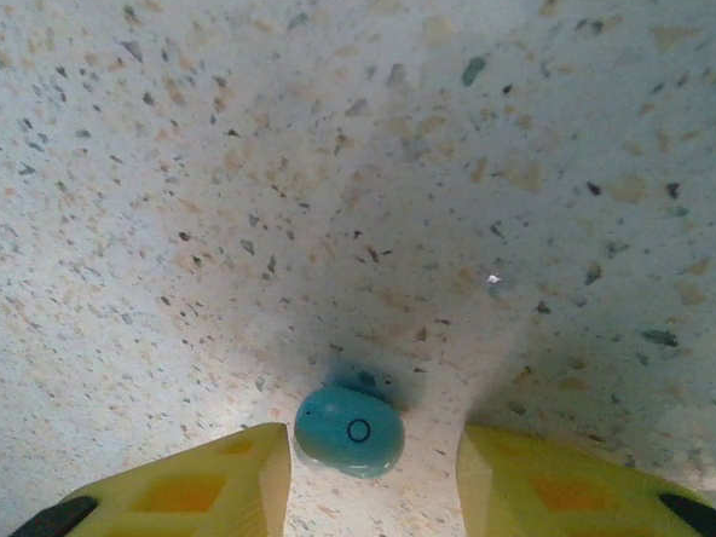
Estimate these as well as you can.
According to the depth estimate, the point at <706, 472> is 7.2 centimetres from the camera.
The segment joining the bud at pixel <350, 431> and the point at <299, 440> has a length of 1.2 centimetres.
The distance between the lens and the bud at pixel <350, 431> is 8.5 centimetres.
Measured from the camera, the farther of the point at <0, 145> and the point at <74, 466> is the point at <74, 466>.
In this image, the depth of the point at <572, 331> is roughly 6.7 centimetres.
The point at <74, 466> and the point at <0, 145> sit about 15.3 centimetres from each other.
